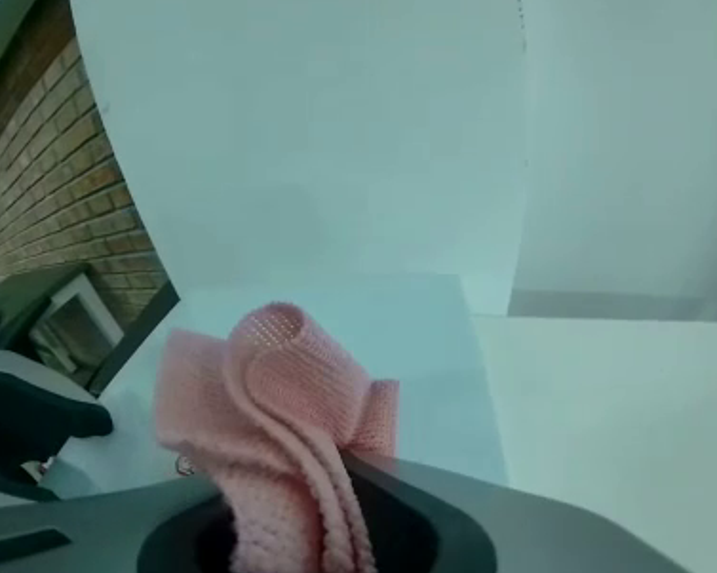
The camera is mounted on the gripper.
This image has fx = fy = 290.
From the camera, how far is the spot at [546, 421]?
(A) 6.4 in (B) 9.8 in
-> (A)
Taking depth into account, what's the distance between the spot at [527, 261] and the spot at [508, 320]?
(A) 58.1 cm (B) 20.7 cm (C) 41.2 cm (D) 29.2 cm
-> (B)
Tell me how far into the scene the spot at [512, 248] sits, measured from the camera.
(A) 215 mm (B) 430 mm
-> (A)
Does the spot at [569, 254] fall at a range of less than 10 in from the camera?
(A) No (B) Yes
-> (A)
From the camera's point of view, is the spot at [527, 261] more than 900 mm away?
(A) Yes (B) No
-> (B)
